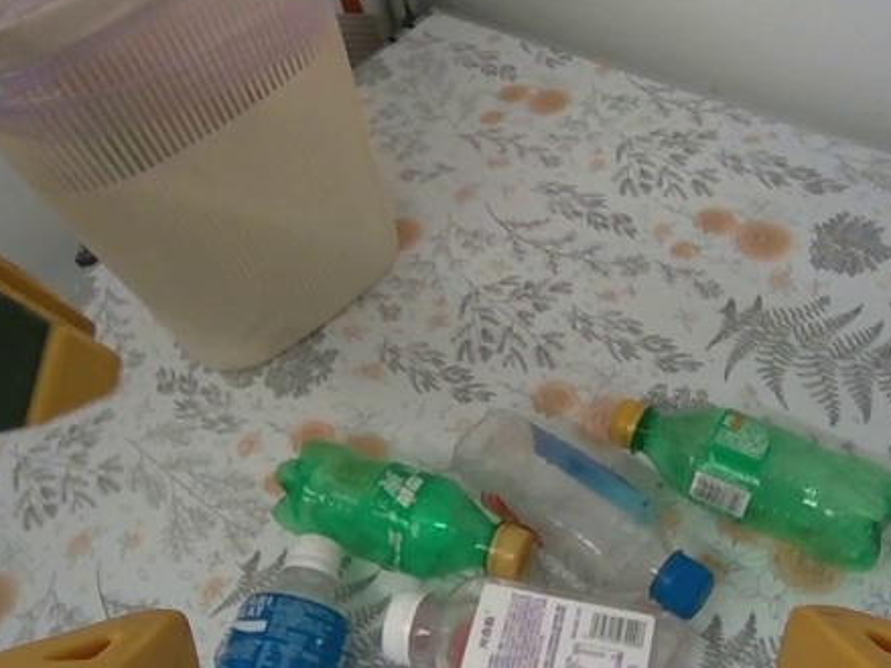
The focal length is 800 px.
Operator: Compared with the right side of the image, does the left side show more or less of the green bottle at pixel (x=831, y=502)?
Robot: Less.
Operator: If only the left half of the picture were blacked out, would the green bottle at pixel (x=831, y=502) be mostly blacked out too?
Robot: No.
